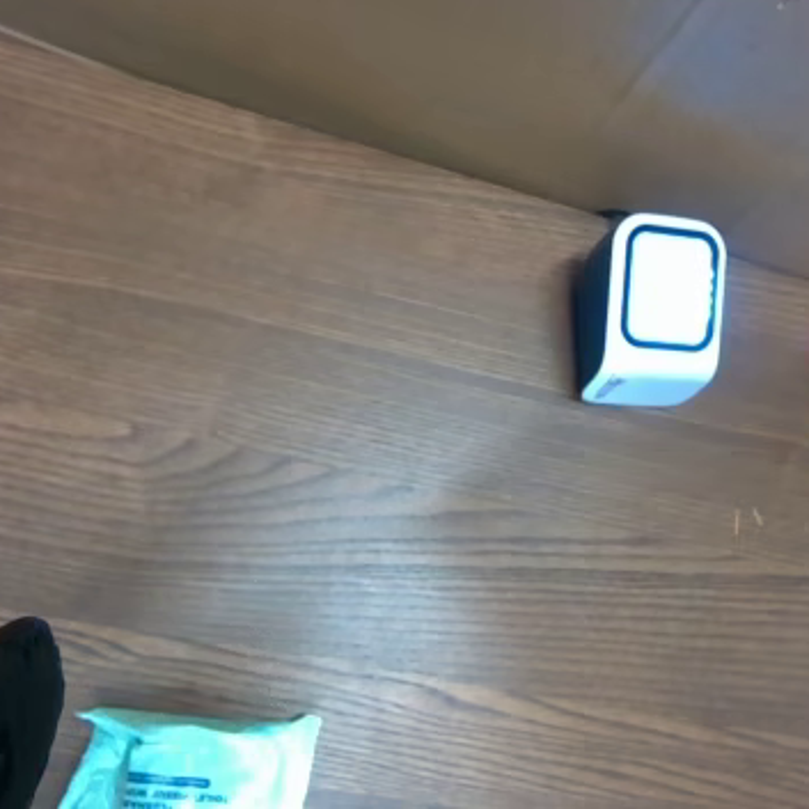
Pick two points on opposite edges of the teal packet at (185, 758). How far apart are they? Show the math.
True span ~ 12.5 cm
Edge pixels: (83, 758), (312, 758)
Span in the image = 312 - 83 = 229 px
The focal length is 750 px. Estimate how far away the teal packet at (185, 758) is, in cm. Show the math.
Distance = focal length * true span / span in the image = 750 * 12.5 / 229 = 40.9 cm
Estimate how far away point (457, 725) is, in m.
0.47
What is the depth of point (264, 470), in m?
0.49
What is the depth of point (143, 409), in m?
0.48
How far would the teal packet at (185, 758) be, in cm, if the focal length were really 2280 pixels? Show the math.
Distance = focal length * true span / span in the image = 2280 * 12.5 / 229 = 124.5 cm
